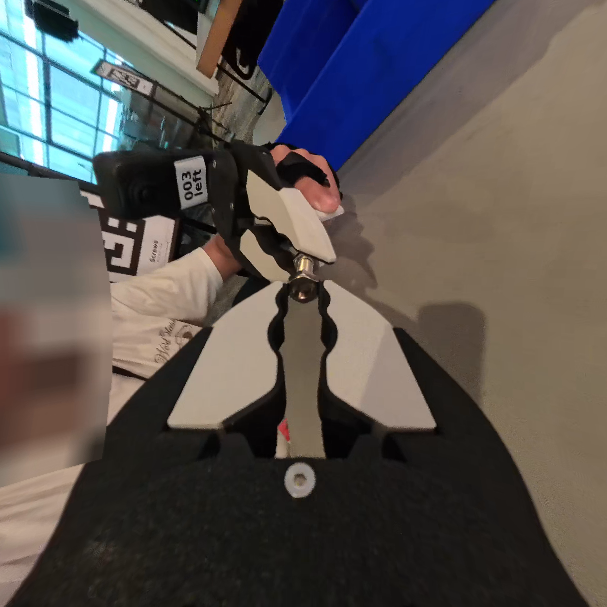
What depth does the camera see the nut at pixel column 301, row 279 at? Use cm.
Approximately 13.8 centimeters.

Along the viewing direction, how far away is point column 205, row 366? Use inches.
It's about 3.1 inches away.

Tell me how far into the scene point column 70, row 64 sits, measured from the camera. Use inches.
The depth is 132.8 inches.

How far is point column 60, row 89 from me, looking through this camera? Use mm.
About 3487 millimeters.

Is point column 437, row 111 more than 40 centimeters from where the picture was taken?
No

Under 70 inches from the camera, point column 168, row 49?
No

